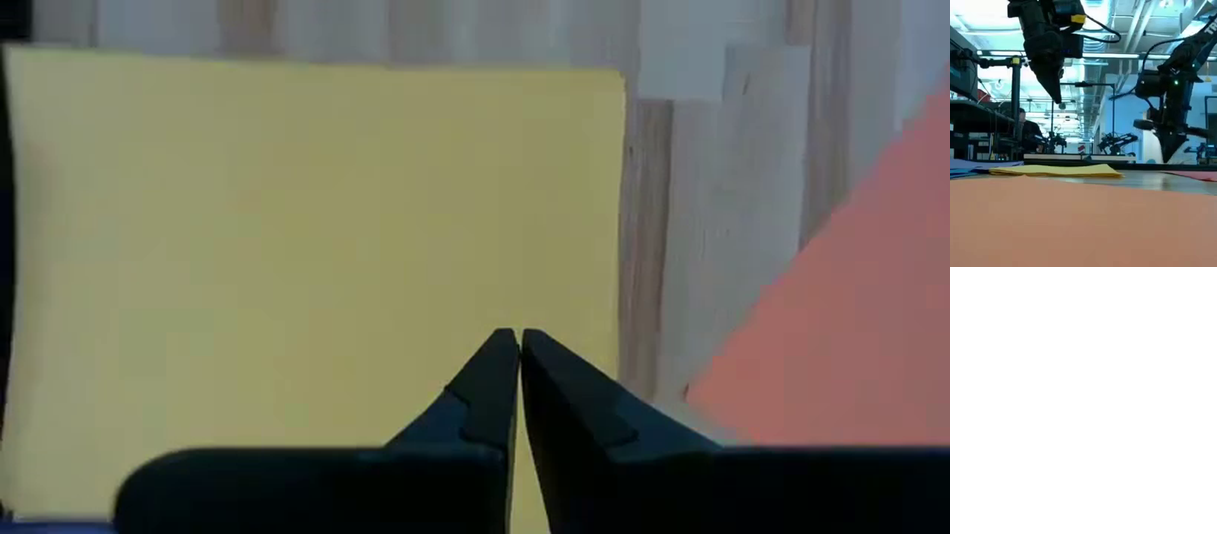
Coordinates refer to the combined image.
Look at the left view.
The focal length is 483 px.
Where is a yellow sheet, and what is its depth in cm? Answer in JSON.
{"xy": [299, 222], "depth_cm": 25.8}
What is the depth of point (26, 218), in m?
0.25
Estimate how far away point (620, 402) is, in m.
0.07
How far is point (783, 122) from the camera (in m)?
0.25
